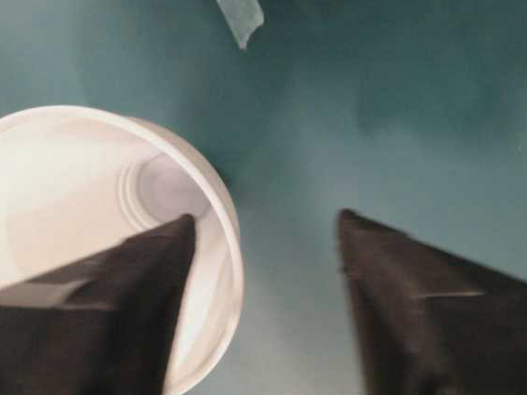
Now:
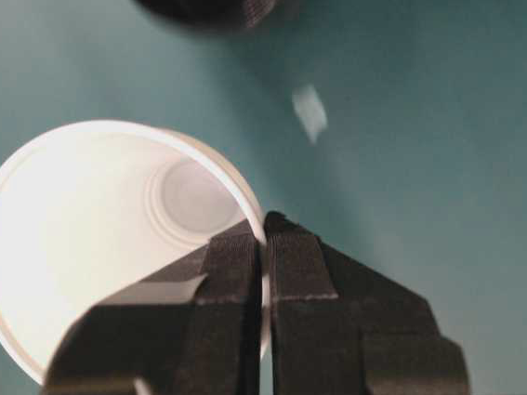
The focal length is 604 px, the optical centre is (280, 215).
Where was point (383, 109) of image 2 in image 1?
[350, 11]
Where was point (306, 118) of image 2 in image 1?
[235, 21]
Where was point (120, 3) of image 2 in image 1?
out of view
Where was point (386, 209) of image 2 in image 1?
[346, 162]
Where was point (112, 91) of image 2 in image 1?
out of view
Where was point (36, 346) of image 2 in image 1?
out of view
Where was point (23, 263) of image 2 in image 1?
out of view
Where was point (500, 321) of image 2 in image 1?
hidden
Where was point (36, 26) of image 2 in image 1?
out of view
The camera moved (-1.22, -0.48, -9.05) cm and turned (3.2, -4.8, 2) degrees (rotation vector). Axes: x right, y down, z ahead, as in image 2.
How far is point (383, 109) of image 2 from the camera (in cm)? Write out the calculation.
Same point in image 1: (350, 11)
Lens distortion: small
Without the rotation = (350, 11) rotated by (-3.2, 4.8, -2) degrees = (394, 42)
Disparity in y = 42 - 109 = -67 px
Pixels from centre = 42 - 215 = -173 px
Depth = (focal length · move down - pixels from centre · move ahead) / disparity = (604 · (-0.48) - (-173) · (-9.05)) / (-67) = (-289.92 - 1565.65) / (-67) = -1855.57 / (-67) = 27.7 cm
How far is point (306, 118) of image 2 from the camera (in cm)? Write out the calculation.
Same point in image 1: (235, 21)
Lens distortion: small
Without the rotation = (235, 21) rotated by (-3.2, 4.8, -2) degrees = (280, 59)
Disparity in y = 59 - 118 = -59 px
Pixels from centre = 59 - 215 = -156 px
Depth = (focal length · move down - pixels from centre · move ahead) / disparity = (604 · (-0.48) - (-156) · (-9.05)) / (-59) = (-289.92 - 1411.8) / (-59) = -1701.72 / (-59) = 28.8 cm
